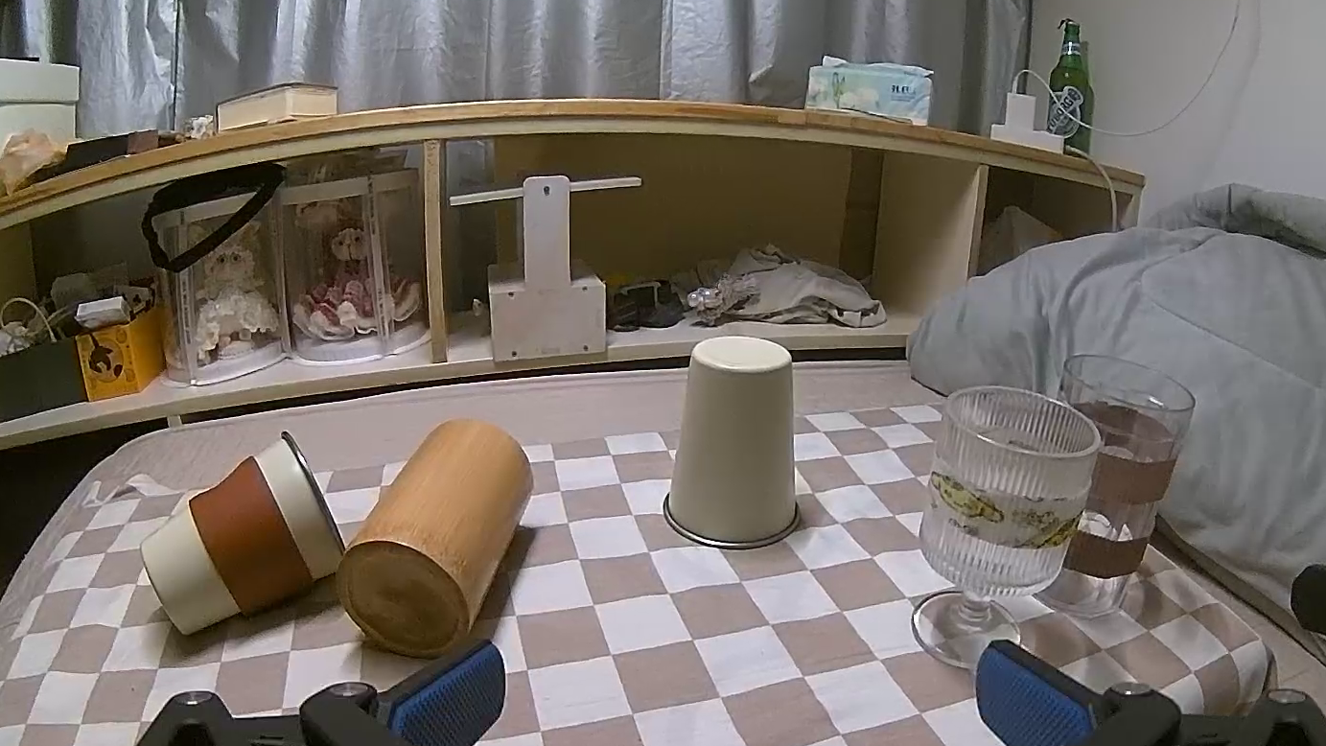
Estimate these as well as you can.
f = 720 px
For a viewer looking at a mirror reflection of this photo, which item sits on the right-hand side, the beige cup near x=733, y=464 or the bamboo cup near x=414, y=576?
the bamboo cup
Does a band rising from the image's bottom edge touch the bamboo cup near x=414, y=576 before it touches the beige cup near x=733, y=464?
yes
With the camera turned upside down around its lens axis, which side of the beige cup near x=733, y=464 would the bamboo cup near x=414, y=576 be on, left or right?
right
